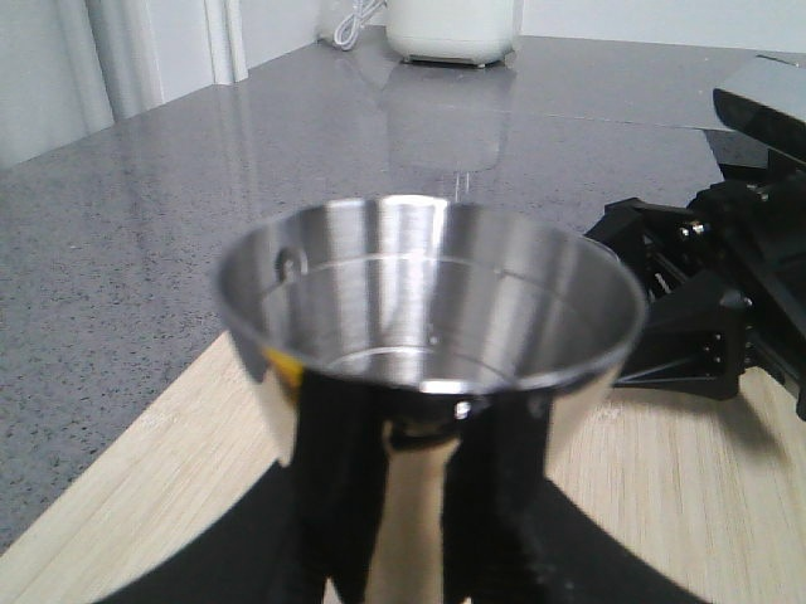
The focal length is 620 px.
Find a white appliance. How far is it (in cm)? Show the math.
Pixel: (474, 32)
Edges: (387, 33), (518, 33)
Span in pixels = 518 − 387 = 131 px
Real span ≈ 20.4 cm
Depth = focal length × real span ÷ span in pixels = 620 × 20.4 ÷ 131 = 96.5 cm
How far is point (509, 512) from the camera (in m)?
0.073
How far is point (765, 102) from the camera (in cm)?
23.7
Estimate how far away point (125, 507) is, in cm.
22.9
